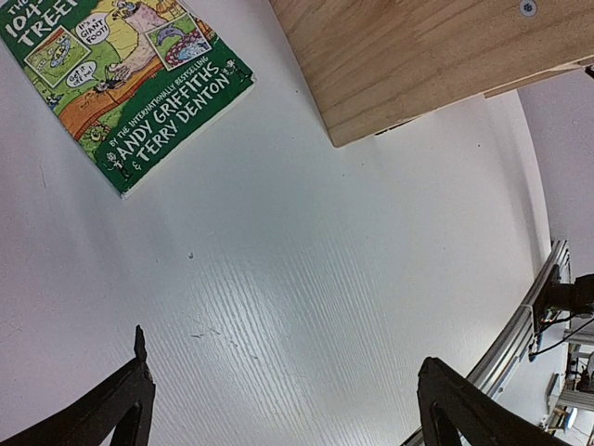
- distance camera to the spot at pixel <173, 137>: 20.2 cm.
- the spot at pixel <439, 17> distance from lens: 15.6 cm.
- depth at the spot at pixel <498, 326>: 44.2 cm.
